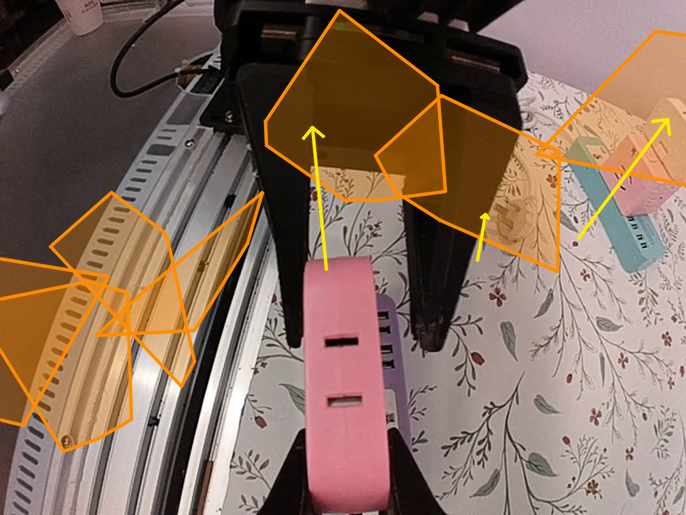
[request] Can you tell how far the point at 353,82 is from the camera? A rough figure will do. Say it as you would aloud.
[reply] Ten centimetres.
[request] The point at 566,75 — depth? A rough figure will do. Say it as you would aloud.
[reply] Forty-eight centimetres.
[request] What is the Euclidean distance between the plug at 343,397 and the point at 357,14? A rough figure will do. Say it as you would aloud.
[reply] Ten centimetres.
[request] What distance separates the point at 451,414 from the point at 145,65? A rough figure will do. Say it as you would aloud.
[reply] Fifty-one centimetres.
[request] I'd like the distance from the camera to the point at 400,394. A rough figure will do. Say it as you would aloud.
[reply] Twenty centimetres.
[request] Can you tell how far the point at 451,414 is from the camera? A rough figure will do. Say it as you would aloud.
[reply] Twenty-two centimetres.
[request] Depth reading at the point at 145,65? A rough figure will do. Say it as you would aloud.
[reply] Thirty-eight centimetres.
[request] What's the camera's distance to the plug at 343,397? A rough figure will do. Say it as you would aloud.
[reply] Seven centimetres.
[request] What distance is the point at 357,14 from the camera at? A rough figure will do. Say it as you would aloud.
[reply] Nine centimetres.
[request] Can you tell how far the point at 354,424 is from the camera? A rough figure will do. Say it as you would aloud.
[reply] Seven centimetres.
